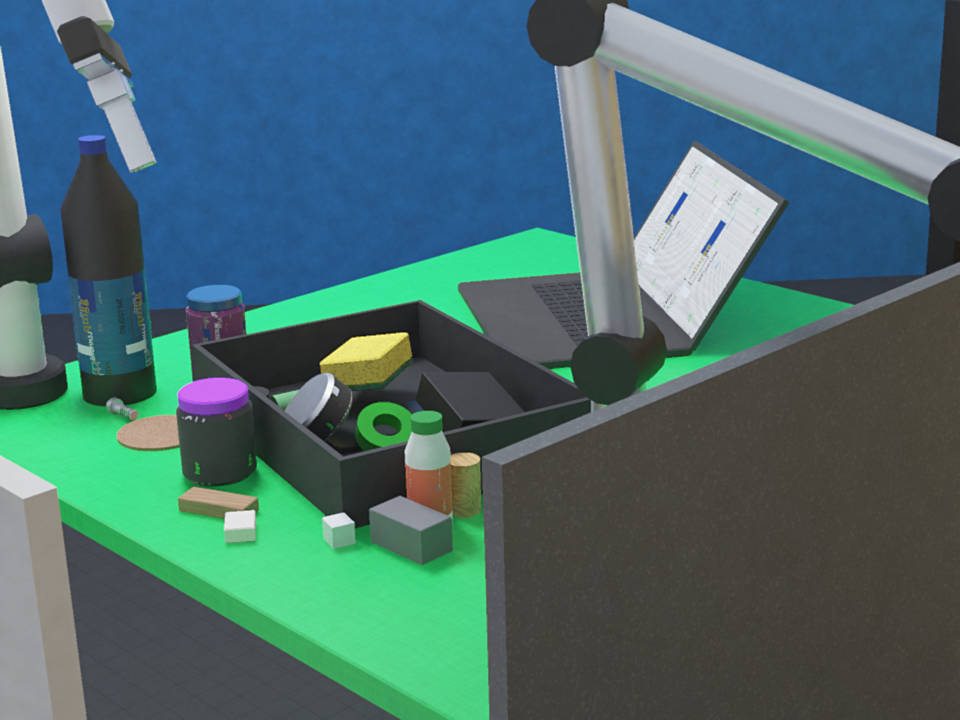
more distant of the sponge near (369, 361) / the laptop near (671, 260): The laptop.
more distant of the bottle near (107, 281) / the point at (169, 73): The point at (169, 73).
more distant of the point at (657, 289) / the box near (411, 530): The point at (657, 289).
